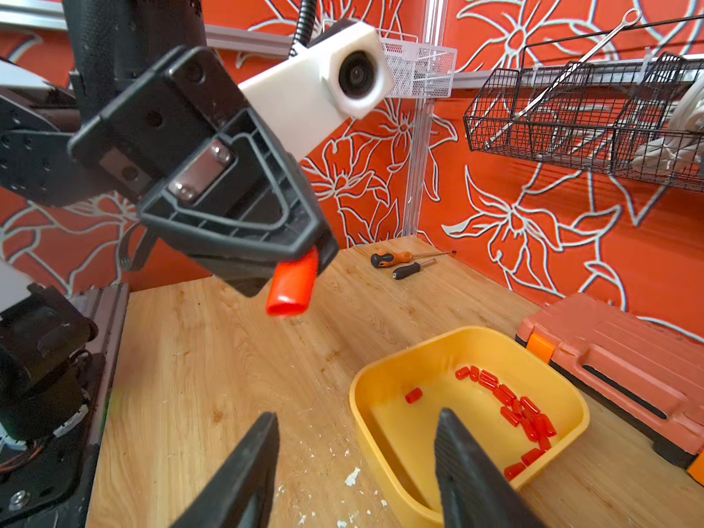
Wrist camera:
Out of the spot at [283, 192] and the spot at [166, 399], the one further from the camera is the spot at [166, 399].
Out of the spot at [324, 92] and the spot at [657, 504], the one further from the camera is the spot at [657, 504].
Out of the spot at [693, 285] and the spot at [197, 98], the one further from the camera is the spot at [693, 285].
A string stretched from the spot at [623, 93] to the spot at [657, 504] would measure 512 mm.
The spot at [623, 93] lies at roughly 448 mm from the camera.
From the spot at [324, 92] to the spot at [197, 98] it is 69 mm.
